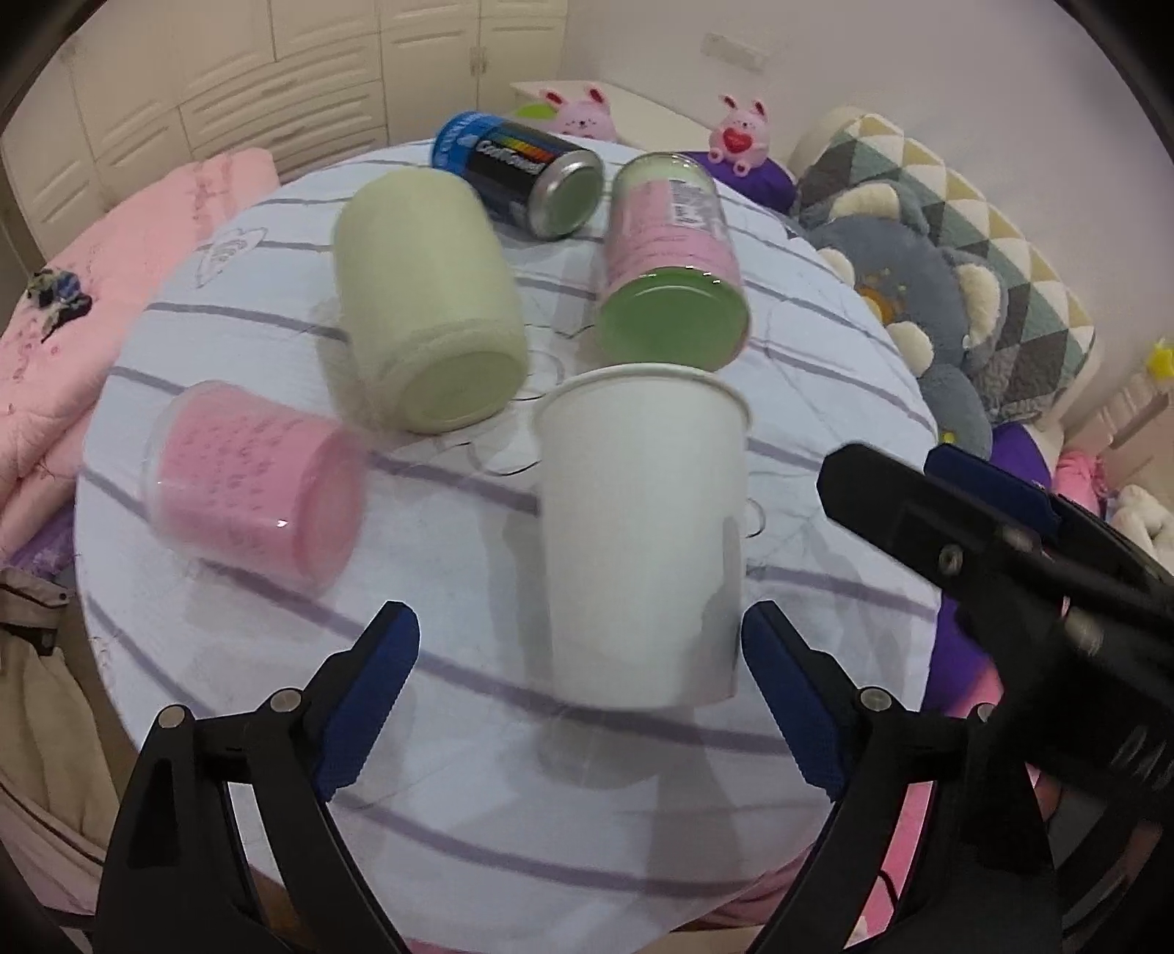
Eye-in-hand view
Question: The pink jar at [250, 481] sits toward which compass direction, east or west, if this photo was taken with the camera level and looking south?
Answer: east

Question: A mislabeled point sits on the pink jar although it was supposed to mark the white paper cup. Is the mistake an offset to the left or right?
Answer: left

